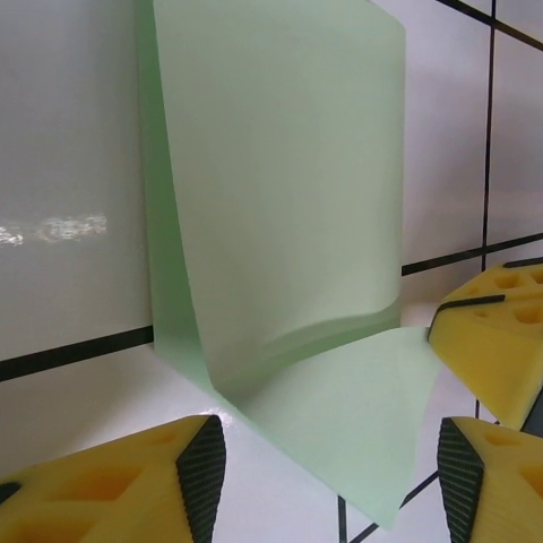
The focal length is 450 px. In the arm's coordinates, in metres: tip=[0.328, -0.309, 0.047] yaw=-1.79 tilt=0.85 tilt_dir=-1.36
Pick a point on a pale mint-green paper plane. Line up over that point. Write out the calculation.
Pale mint-green paper plane: pixel (273, 98)
Going straight down, the gripper lands at: (229, 388)
Gap right in the picture ≈ 0.015 m
Gap up in the picture ≈ 0.076 m
Picture right, in the arm's axes = (cos(yaw), sin(yaw)) = (cos(-1.79), sin(-1.79)) = (-0.217, -0.976)
Picture up, in the arm's axes = (-sin(yaw), cos(yaw)) = (0.976, -0.217)
Move = gap right × picture right + gap up × picture up = 0.015 × (-0.217, -0.976) + 0.076 × (0.976, -0.217) = (0.071, -0.031) m
Target = tip + move = (0.328, -0.309) + (0.071, -0.031) = (0.399, -0.340) m
Length of the move = √(0.071² + (-0.031)²) = 0.077 m
Lined up to begin with (within 0.02 m)? 0.077 ≥ 0.02, so no
